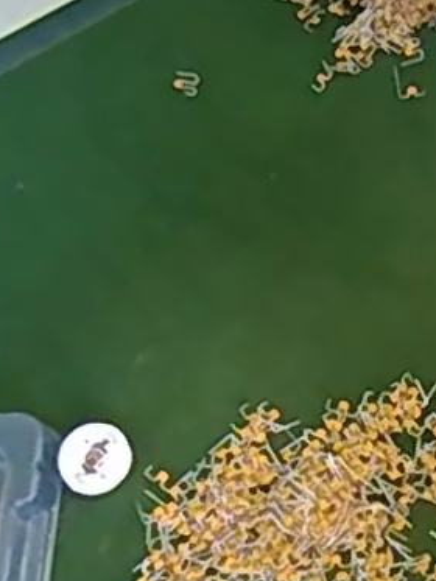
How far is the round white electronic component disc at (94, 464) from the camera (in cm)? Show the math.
Edges: (56, 459), (133, 459)
Actual size ≈ 2.6 cm
Size in the image = 133 - 56 = 77 px
Focal length ≈ 950 px
Distance = focal length × actual size / size in the image = 950 × 2.6 / 77 = 32.1 cm
